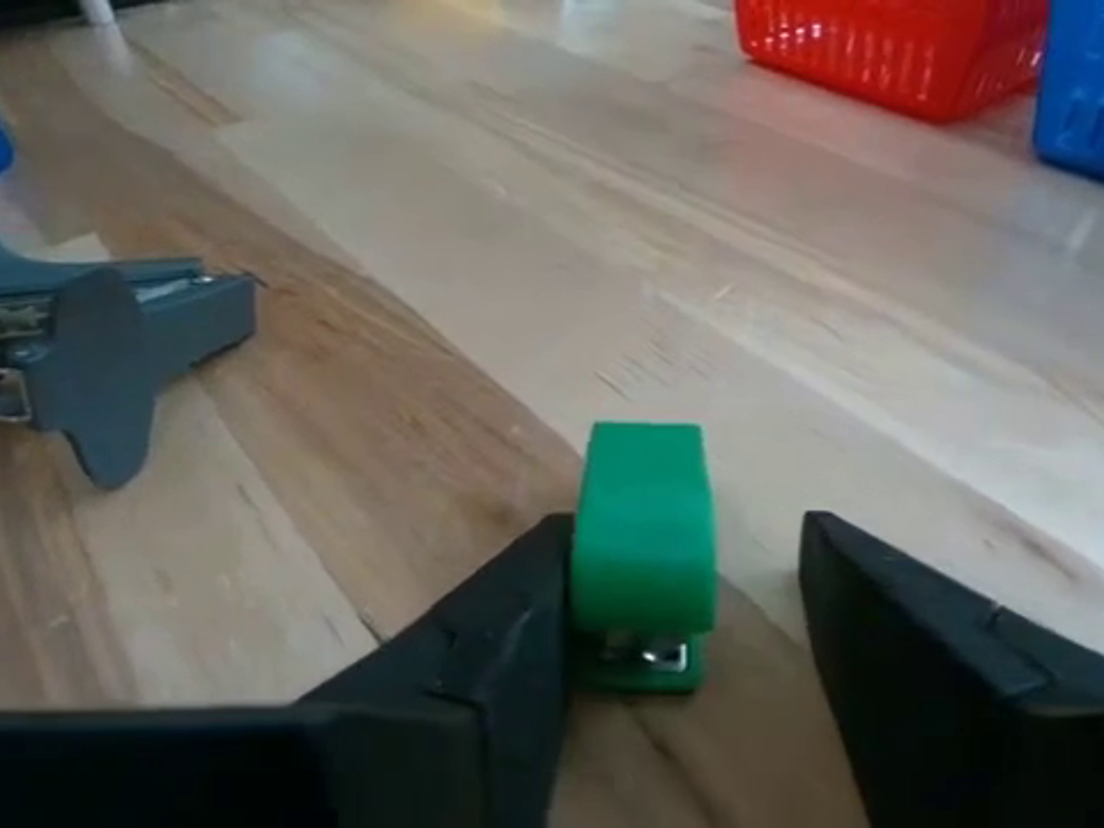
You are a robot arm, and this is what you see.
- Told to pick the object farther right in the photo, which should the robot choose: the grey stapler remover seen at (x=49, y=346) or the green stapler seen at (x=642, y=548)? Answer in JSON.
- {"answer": "the green stapler"}
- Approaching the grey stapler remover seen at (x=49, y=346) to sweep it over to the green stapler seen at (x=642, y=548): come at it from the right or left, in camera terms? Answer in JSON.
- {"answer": "left"}
